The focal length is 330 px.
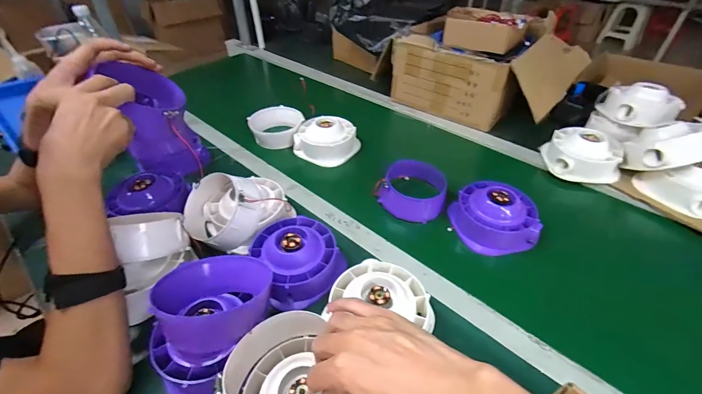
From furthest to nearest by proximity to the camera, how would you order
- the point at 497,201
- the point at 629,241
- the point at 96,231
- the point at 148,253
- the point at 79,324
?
the point at 629,241, the point at 497,201, the point at 148,253, the point at 96,231, the point at 79,324

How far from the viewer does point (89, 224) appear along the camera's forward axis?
36.0 cm

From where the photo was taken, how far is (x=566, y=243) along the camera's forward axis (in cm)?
71.0

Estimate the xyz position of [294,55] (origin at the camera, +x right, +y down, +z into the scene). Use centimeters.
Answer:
(-23.8, -59.7, 138.8)

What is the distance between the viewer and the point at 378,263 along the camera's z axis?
481mm

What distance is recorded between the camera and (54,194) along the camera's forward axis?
335 mm

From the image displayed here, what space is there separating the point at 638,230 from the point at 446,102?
48.1 cm

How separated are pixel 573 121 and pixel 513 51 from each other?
0.236 m

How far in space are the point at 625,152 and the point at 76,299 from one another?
3.062 feet

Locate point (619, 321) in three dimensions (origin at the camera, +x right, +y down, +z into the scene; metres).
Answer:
(0.524, 0.243, 0.645)

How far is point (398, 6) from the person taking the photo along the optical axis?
118.0 cm

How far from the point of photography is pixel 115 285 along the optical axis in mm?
374

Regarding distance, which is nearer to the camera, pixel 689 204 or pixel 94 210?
pixel 94 210

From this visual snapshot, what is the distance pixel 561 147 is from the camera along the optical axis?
68.2cm

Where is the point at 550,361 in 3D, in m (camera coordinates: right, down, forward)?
(0.253, 0.209, 0.418)

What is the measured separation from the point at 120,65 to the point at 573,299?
920 millimetres

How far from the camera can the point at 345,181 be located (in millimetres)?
1045

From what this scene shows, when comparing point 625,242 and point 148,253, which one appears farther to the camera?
point 625,242

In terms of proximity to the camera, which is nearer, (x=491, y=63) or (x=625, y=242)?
(x=625, y=242)

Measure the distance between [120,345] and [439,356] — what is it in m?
0.347

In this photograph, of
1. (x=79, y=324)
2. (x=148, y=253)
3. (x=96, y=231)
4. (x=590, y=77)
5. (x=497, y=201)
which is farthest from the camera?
(x=590, y=77)

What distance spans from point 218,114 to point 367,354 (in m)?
1.201

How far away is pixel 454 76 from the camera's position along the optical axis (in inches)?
31.51
